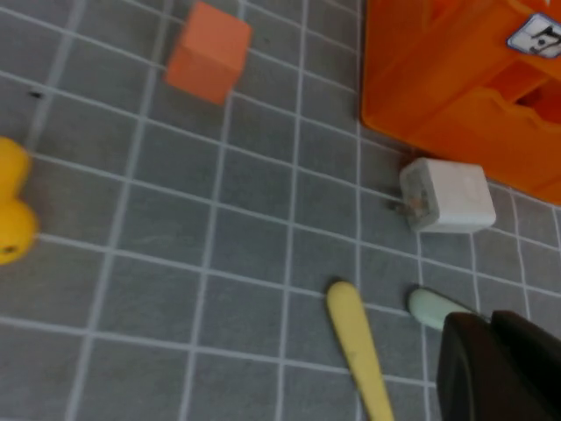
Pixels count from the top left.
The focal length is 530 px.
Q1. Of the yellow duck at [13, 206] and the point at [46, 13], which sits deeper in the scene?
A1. the point at [46, 13]

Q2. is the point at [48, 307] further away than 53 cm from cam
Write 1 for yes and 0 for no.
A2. 0

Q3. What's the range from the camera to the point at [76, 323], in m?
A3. 0.243 m

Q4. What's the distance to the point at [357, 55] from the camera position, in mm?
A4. 415 mm

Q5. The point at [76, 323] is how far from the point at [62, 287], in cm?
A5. 1.8 cm

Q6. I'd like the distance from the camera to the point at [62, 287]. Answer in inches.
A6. 9.7 in

